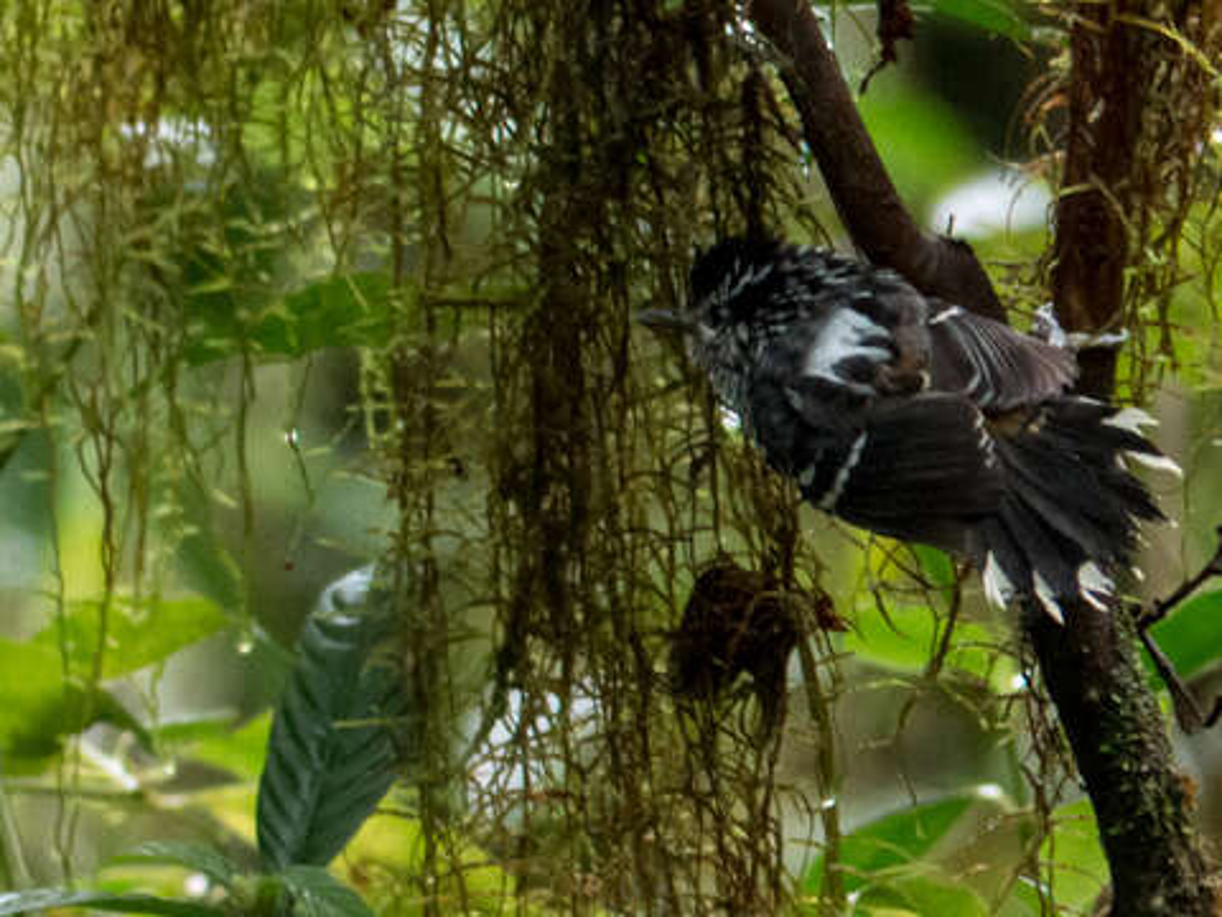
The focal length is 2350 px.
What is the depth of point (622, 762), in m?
0.528
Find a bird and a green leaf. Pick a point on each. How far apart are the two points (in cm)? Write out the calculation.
Bird: at (922, 416), depth ≈ 50.8 cm
Green leaf: at (329, 737), depth ≈ 53.8 cm
Offset in the image plane ≈ 15.1 cm
Depth offset = 53.8 - 50.8 = 3.0 cm
Total distance = sqrt(offset in the image plane^2 + depth offset^2) = sqrt(15.1^2 + 3.0^2) = 15.4 cm
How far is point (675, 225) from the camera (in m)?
0.525
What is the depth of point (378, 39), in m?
0.537
